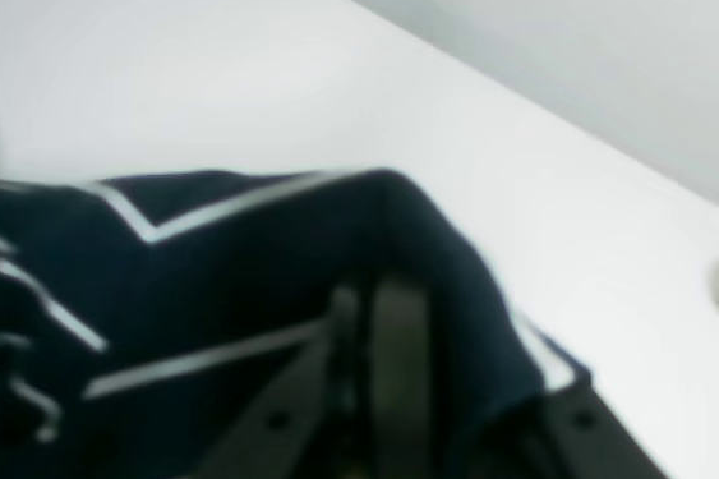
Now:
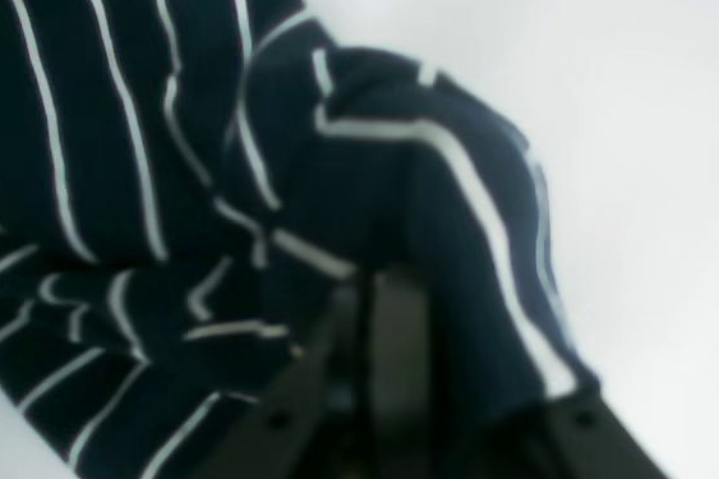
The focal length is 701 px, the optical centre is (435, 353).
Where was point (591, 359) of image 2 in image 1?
out of view
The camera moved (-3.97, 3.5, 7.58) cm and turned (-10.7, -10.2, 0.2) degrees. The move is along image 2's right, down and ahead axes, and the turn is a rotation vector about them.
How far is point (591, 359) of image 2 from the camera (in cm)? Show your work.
In image 1: out of view, so can't triangulate
Depth by eye ≈ 29.2 cm
